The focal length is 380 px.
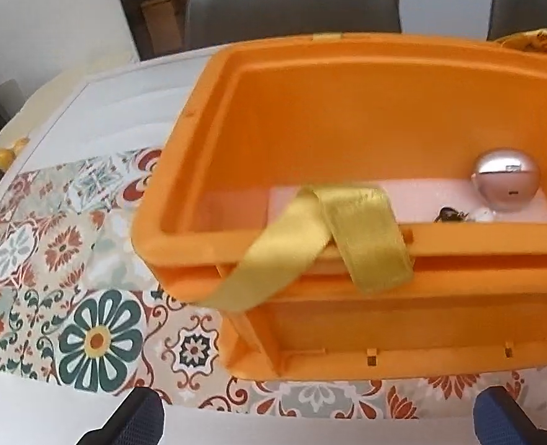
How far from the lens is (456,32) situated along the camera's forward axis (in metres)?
0.909

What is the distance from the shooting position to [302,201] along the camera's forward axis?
12.7 centimetres

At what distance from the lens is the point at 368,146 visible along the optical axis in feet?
0.975

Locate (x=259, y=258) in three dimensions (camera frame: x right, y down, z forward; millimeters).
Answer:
(-5, 12, 126)

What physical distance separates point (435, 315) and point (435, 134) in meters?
0.160

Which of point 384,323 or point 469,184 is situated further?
point 469,184

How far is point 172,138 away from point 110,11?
5.199ft

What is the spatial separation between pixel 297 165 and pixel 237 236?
19.6 centimetres

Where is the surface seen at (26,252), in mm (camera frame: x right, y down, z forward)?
(-289, 23, 377)

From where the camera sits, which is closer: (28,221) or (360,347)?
(360,347)

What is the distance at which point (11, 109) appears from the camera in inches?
64.58

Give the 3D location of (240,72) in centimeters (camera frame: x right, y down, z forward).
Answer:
(-2.5, -10.6, 25.5)

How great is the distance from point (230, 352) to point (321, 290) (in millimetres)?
112

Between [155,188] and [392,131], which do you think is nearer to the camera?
[155,188]

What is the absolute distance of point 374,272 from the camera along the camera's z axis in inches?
4.75

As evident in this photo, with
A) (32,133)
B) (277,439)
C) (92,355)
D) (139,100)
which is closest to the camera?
(277,439)

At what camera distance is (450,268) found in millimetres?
139

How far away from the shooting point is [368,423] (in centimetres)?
21.0

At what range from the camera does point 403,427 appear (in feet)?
0.667

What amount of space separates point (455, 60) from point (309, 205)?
194mm

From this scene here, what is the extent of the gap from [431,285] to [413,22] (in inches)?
40.60

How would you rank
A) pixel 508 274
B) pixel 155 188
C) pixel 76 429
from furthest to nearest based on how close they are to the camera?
pixel 76 429 > pixel 155 188 > pixel 508 274

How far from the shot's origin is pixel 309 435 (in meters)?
0.212
